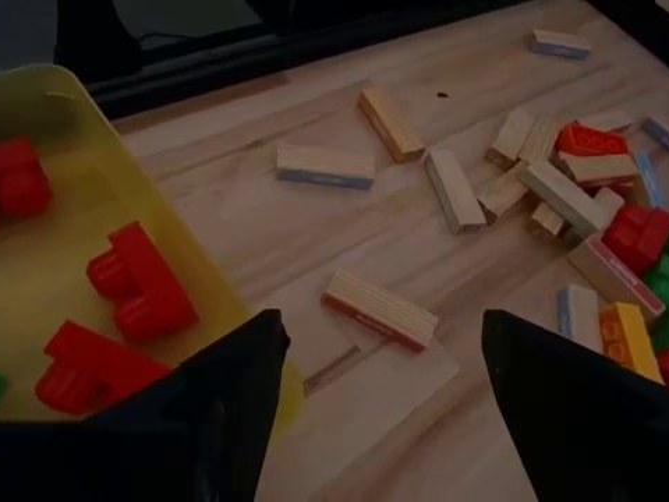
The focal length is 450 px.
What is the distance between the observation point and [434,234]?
353 millimetres

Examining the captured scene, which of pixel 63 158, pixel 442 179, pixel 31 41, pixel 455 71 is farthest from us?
pixel 31 41

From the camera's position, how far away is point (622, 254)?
360 mm

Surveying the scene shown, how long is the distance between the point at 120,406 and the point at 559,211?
377mm

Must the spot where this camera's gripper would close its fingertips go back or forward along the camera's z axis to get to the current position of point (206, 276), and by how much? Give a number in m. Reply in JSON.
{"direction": "forward", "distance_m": 0.137}

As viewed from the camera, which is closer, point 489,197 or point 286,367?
point 286,367

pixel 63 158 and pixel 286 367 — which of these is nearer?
pixel 286 367

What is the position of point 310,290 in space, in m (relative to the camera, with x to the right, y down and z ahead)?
(-0.016, 0.027, 0.307)

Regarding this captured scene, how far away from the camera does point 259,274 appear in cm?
30.5

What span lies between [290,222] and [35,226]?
0.532ft

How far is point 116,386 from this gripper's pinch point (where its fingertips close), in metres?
0.171

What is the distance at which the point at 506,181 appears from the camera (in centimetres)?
38.0

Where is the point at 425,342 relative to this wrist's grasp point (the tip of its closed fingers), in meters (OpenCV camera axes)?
(0.046, 0.039, 0.181)

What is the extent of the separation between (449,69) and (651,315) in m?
0.299

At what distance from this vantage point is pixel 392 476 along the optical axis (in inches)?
10.14

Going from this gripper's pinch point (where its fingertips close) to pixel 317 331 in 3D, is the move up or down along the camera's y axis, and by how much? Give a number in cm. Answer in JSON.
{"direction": "down", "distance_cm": 3.2}

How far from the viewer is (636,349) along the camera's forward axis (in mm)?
299

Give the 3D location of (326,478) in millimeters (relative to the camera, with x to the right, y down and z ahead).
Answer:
(-4, 128, 250)

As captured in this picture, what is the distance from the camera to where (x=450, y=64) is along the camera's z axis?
18.50 inches

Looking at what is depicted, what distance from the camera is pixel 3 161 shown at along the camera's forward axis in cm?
26.8

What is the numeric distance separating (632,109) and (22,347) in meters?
0.613

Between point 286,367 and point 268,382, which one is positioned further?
point 286,367

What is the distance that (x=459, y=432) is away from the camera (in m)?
0.278

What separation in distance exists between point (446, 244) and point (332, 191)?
0.098 m

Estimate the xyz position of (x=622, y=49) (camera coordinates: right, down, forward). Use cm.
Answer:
(37.3, -26.1, 57.1)

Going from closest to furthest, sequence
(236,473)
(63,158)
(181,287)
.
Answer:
(236,473), (181,287), (63,158)

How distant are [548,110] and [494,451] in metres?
0.356
